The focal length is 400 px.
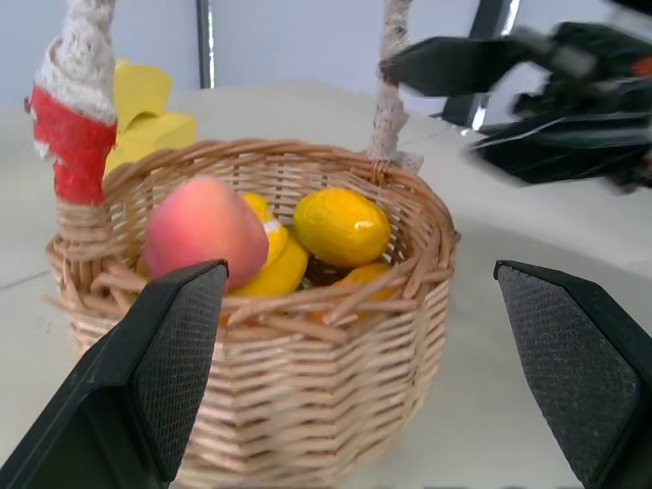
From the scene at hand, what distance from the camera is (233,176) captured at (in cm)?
29.6

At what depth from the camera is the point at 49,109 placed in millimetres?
117

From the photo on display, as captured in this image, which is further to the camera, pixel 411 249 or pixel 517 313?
pixel 411 249

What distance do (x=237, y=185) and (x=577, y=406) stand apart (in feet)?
0.867

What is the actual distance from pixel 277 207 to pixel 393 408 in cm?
17.6

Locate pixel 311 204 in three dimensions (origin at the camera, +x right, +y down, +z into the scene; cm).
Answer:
(-0.9, -2.7, 25.7)

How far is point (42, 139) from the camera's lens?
0.401 feet

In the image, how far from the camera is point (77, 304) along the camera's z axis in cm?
14.1

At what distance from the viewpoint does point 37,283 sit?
0.283 meters

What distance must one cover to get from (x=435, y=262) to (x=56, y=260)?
14.8cm

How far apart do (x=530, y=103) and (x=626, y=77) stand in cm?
4.7

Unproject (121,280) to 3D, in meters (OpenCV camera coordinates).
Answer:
(-0.072, 0.012, 0.140)

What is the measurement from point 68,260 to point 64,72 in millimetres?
64

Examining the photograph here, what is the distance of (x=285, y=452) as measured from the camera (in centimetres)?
16.1

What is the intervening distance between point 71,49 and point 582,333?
0.145 metres

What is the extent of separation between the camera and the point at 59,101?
0.116m

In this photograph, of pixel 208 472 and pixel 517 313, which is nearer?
pixel 517 313

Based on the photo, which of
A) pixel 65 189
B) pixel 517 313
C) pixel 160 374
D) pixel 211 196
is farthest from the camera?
pixel 211 196

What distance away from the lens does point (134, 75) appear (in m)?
0.414

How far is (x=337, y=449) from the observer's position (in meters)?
0.168

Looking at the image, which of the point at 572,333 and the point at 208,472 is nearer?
the point at 572,333

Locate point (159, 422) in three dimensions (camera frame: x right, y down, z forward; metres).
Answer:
(-0.027, 0.029, 0.065)

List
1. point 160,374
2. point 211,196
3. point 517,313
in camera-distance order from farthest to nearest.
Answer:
point 211,196 > point 517,313 > point 160,374
